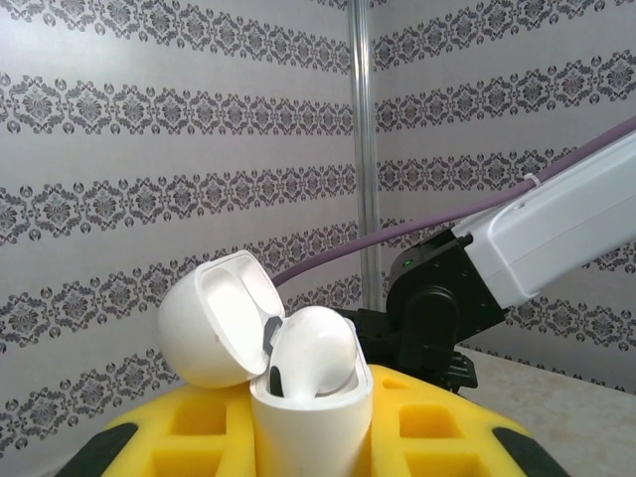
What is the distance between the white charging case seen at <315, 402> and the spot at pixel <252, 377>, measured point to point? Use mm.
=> 12 mm.
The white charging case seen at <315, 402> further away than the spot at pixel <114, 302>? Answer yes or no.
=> No.
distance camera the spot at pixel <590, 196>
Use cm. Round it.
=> 22 cm.
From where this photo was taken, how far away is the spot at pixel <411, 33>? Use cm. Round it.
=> 80 cm.
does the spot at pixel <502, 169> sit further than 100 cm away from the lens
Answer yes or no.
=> No.
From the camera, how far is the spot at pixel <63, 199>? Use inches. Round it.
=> 21 in.
